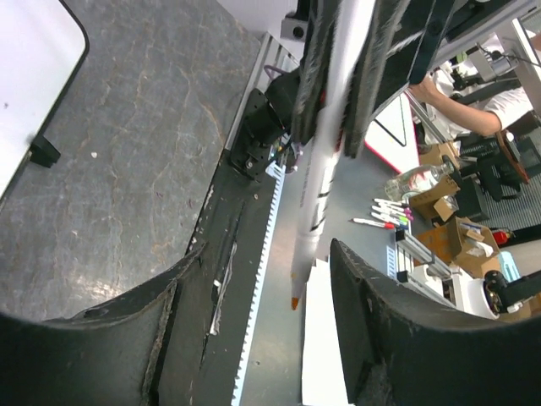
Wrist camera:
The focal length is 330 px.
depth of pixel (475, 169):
348.0 cm
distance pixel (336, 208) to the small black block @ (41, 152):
51.8 cm
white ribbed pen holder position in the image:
No white ribbed pen holder in view
